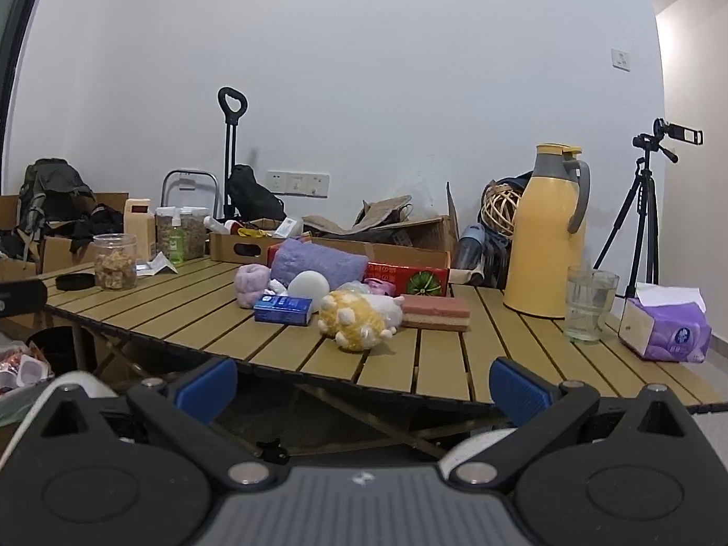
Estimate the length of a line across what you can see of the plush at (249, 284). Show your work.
Physical span ~ 4.9 cm
Opposite edges: (234, 281), (265, 289)
Apparent span = sqrt((265 - 234)**2 + (289 - 281)**2) = 32 px
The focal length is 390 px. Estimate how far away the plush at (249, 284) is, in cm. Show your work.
Depth = focal length * physical span / apparent span = 390 * 4.9 / 32 = 59.7 cm
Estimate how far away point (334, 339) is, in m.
0.485
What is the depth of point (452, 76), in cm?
132.0
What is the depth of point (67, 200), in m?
1.371
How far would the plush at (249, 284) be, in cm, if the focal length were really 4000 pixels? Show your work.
Depth = focal length * physical span / apparent span = 4000 * 4.9 / 32 = 612.5 cm
